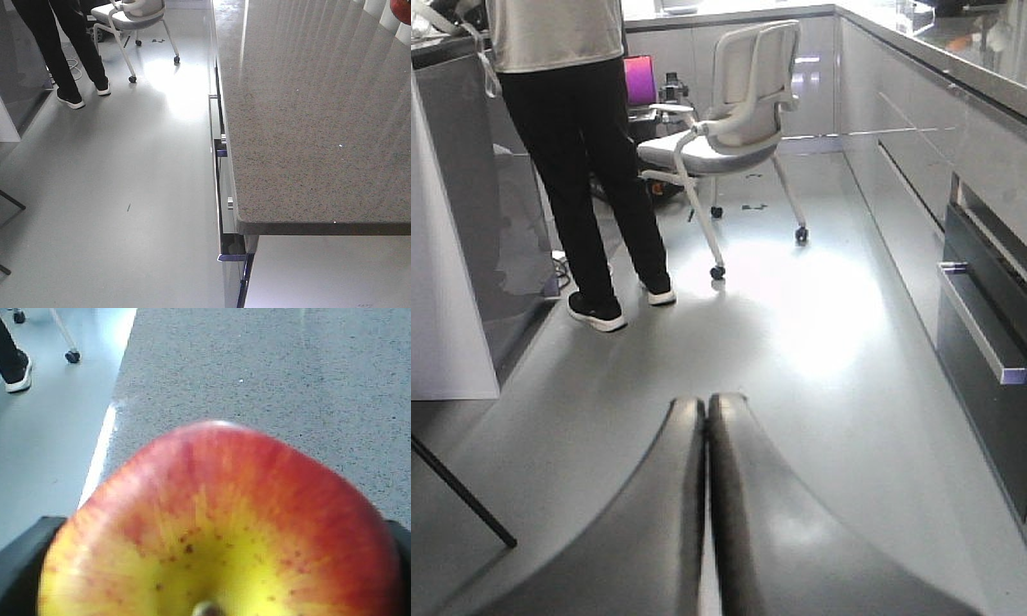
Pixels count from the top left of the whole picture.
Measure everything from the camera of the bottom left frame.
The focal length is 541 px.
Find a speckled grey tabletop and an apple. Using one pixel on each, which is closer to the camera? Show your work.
Speckled grey tabletop: pixel (366, 340), depth ≈ 82.7 cm
Apple: pixel (218, 572), depth ≈ 9.3 cm
Compare the depths: 9.3 < 82.7
Closer to the camera: apple
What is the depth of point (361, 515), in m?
0.098
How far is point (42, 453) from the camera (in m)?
1.990
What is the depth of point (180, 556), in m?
0.093
